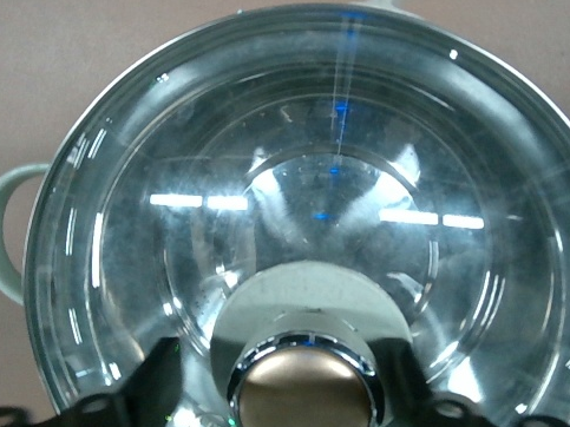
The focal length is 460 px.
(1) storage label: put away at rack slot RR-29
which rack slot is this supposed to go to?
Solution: it's supposed to go to rack slot RR-29.
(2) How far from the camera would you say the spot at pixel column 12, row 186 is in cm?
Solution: about 20.8cm
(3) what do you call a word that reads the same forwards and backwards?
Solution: it's called a palindrome.
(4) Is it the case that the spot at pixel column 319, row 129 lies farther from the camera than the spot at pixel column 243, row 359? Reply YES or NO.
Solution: YES
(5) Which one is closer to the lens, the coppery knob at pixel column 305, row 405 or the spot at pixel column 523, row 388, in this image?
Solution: the coppery knob at pixel column 305, row 405
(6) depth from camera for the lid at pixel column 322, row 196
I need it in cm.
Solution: about 18.8cm
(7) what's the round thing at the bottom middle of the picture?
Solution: it's a knob with a coppery, bronze-coloured top.
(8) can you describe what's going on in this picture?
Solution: a pot with a clear glass lid is seen from above on a plain brownish surface, with bright light reflections across the glass. dark gripper fingers reach in from the bottom on both sides of the lid's knob. a pale handle sticks out on the left.
